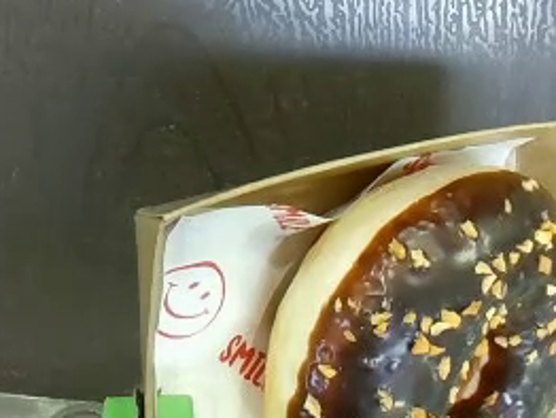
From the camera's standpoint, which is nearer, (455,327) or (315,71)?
(455,327)

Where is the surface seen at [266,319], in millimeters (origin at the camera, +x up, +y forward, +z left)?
(-24, 165, 2)

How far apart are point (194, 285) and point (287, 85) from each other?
10.1 centimetres

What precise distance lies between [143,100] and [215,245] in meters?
0.096

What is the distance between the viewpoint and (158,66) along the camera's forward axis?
0.759ft

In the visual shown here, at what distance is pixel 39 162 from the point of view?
0.783 ft

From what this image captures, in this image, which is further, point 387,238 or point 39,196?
point 39,196

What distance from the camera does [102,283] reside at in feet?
0.834

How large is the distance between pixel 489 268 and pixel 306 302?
1.61 inches

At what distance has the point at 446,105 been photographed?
0.243m

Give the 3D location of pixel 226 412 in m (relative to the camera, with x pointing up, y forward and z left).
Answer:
(-0.045, 0.166, 0.011)

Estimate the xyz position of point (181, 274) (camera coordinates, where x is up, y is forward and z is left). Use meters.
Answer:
(-0.013, 0.151, 0.019)

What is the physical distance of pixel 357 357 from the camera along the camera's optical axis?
152 mm

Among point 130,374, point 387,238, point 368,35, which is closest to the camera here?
point 387,238

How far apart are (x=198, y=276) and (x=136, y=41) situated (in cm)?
10.3

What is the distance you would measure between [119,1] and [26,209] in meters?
0.075

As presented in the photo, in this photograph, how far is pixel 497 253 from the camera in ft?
0.533

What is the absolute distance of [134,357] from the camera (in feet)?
0.867

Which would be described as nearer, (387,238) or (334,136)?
(387,238)

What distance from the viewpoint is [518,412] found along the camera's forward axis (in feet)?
0.582

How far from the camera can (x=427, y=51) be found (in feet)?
0.777

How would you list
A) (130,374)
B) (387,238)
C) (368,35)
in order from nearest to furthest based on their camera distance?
(387,238) < (368,35) < (130,374)

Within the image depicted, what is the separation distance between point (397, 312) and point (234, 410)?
44mm
